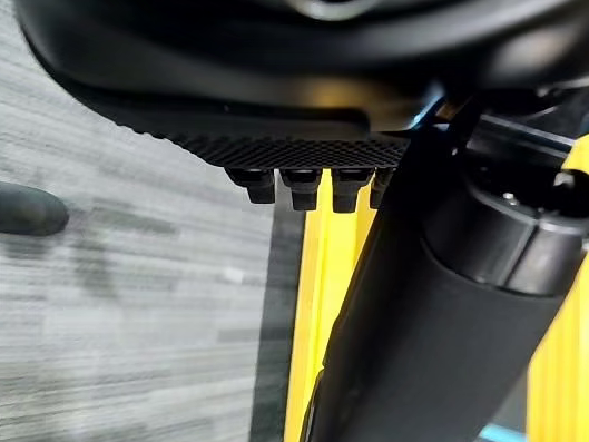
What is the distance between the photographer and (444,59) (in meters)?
0.048

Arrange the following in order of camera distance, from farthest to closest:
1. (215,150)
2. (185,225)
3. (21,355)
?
1. (185,225)
2. (21,355)
3. (215,150)

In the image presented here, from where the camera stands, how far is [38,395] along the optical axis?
20.73 inches

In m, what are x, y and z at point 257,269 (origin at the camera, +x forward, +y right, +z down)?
(0.768, -0.081, 0.111)

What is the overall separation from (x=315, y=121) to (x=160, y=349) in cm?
66.7

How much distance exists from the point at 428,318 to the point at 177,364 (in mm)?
676

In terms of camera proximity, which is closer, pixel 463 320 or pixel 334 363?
pixel 463 320

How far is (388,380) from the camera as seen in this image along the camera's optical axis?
7.7 centimetres

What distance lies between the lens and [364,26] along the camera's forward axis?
4.7 centimetres

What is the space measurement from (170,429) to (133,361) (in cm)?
15.2

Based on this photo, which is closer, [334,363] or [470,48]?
[470,48]

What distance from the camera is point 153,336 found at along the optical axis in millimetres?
626

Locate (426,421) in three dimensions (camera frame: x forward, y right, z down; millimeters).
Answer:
(79, 33, 50)

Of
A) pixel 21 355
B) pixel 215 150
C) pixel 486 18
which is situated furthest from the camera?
pixel 21 355

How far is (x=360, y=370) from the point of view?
8.2 cm

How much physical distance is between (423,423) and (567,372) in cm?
35.5

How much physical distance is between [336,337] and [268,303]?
70.7 centimetres

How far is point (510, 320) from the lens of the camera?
0.063 m

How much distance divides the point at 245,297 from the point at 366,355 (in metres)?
0.687

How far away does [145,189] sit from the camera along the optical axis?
63.7cm

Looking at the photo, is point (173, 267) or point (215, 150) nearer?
point (215, 150)

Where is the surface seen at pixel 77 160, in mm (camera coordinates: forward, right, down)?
(581, -343, -95)

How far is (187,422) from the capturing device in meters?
0.652
